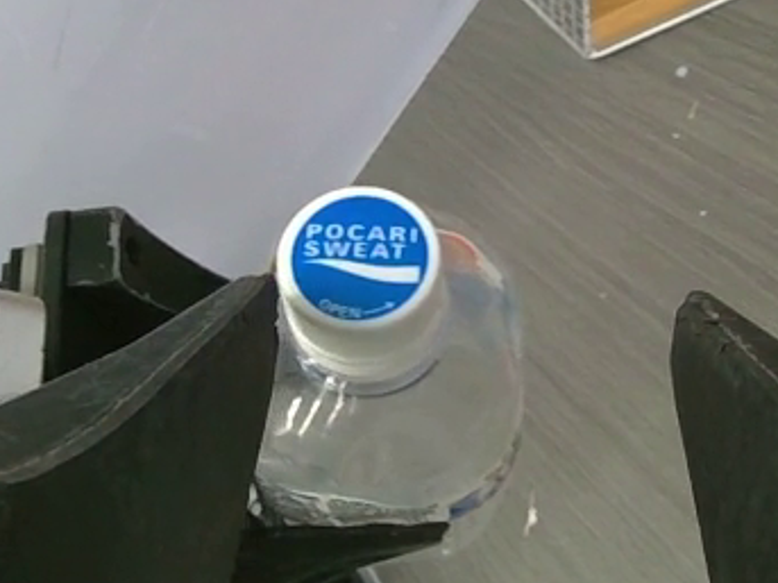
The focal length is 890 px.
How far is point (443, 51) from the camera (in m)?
0.704
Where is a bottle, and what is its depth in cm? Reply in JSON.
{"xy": [395, 420], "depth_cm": 18.1}
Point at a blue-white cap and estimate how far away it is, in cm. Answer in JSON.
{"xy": [364, 300], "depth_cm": 15.3}
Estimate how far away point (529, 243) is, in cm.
55.5
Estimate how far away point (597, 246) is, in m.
0.519
